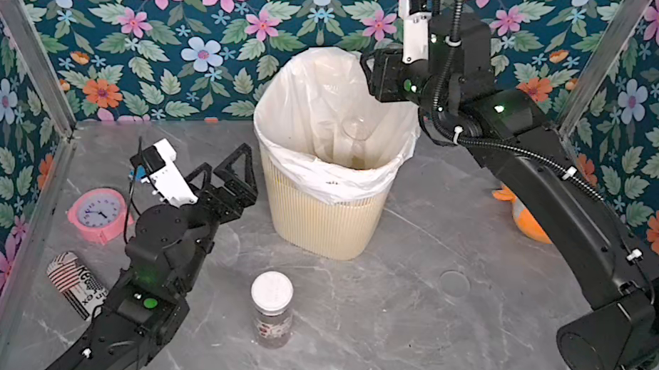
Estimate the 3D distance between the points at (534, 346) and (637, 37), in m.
0.635
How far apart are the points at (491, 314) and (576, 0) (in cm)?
62.9
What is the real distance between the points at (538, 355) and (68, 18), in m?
1.075
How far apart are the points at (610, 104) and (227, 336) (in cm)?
91.6
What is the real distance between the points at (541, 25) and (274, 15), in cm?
54.5
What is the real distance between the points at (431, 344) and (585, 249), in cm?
46.5
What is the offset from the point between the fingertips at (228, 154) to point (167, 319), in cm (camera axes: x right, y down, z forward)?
-5.1, 19.2, -16.0
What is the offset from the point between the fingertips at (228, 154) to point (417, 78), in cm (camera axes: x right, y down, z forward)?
24.8, -9.2, -9.4
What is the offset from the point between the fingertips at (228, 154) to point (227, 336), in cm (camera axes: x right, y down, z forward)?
-2.0, 31.1, 15.7
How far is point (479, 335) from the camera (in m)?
0.910
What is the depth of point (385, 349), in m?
0.893
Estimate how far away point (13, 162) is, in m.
1.068
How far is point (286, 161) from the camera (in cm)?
77.5
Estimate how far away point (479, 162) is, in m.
0.573
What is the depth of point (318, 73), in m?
0.932
